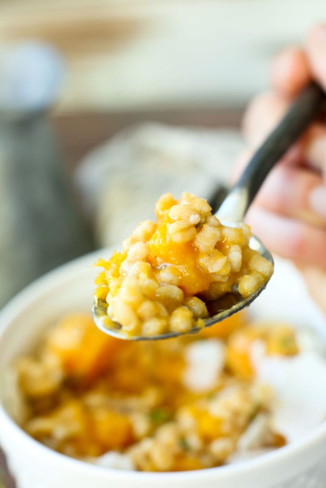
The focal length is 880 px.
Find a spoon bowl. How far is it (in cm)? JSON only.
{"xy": [213, 307], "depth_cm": 27.7}
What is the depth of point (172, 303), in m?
0.27
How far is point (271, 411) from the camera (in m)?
0.34
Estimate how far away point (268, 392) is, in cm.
34.4
